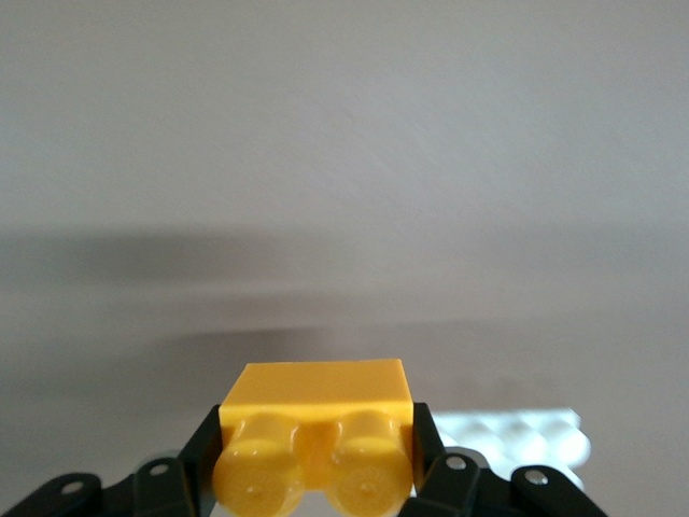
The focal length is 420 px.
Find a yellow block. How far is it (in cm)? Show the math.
Pixel: (309, 425)
Edges: (223, 438), (410, 438)
Apparent span = 410 - 223 = 187 px
Real span ~ 6.0 cm
Distance = focal length * real span / apparent span = 420 * 6.0 / 187 = 13.5 cm
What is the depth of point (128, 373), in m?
0.25
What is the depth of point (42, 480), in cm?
25.0
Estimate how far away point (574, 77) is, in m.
0.26
